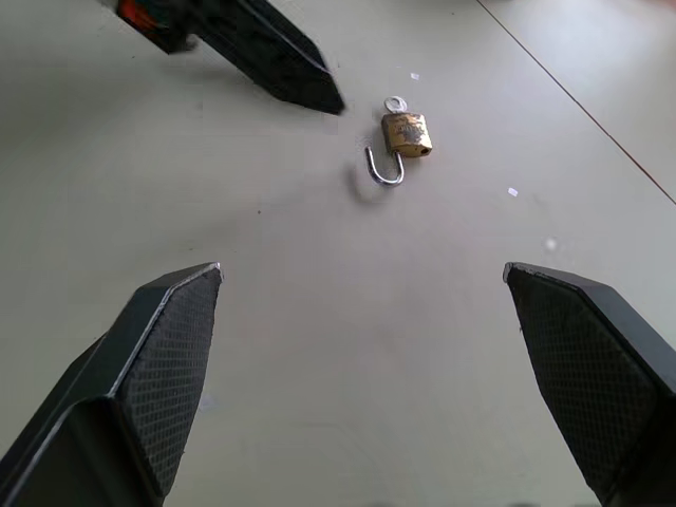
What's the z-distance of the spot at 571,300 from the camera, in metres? 0.074 m
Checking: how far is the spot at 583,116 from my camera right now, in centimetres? 28.1 cm
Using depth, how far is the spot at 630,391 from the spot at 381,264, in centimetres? 13.4 cm
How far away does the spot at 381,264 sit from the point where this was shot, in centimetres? 19.2 cm
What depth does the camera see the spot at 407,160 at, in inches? 9.0 in
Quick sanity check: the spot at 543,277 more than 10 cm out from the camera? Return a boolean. false
